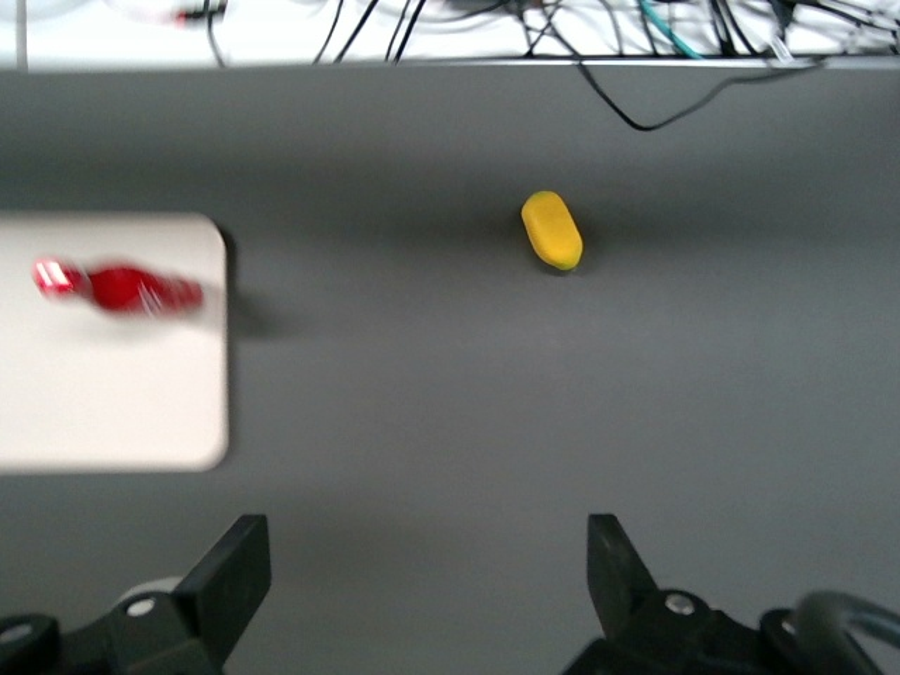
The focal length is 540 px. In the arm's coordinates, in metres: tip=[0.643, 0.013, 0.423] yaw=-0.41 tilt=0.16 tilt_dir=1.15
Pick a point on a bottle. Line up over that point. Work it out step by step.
Bottle: at (117, 287)
Spot straight below the gripper: (450, 401)
Offset right in the image ≈ -0.277 m
Offset up in the image ≈ 0.112 m
Image right, in the arm's axes = (cos(yaw), sin(yaw)) = (cos(-0.41), sin(-0.41)) = (0.917, -0.399)
Image up, in the arm's axes = (-sin(yaw), cos(yaw)) = (0.399, 0.917)
Move = offset right * image right + offset up * image up = -0.277 * (0.917, -0.399) + 0.112 * (0.399, 0.917) = (-0.209, 0.213) m
New position = tip + move = (0.643, 0.013) + (-0.209, 0.213) = (0.434, 0.226) m
Distance to move = sqrt((-0.209)^2 + 0.213^2) = 0.298 m
Lined up already (within 0.02 m)? 0.298 >= 0.02, so no
